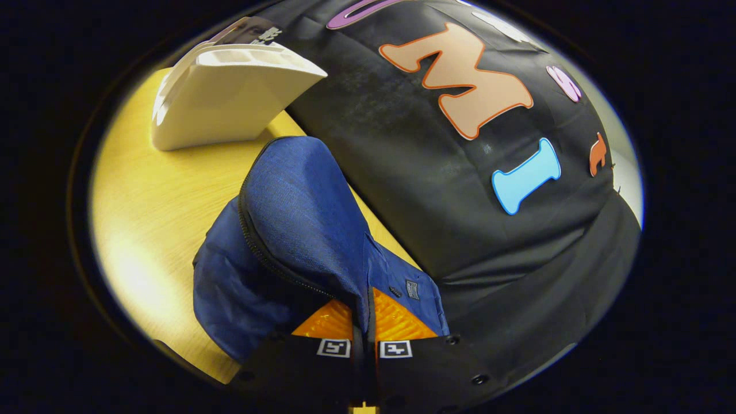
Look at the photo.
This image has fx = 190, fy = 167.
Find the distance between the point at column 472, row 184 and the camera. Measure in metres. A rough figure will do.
0.44 m

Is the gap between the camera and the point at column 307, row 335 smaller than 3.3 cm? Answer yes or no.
no

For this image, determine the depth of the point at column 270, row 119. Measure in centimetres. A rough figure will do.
24 cm

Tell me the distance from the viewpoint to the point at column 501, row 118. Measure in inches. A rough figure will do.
13 in

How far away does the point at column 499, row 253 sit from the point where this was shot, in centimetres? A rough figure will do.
53 cm

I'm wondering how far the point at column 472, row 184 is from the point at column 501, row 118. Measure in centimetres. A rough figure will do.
23 cm

